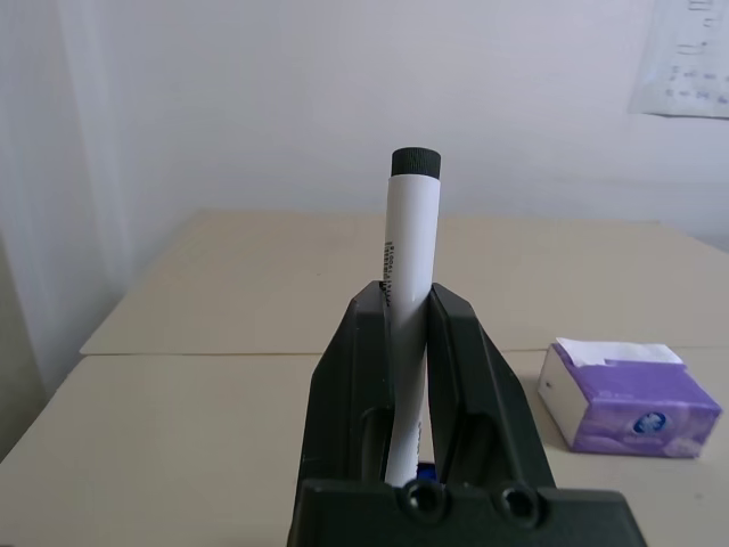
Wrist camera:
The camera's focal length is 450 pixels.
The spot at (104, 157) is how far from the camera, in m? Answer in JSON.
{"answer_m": 1.09}
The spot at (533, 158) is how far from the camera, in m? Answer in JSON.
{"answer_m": 1.20}
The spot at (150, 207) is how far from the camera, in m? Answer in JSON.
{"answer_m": 1.14}
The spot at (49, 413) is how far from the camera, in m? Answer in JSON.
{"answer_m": 0.41}
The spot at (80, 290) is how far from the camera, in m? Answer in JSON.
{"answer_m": 1.17}
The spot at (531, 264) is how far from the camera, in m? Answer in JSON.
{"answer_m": 0.82}
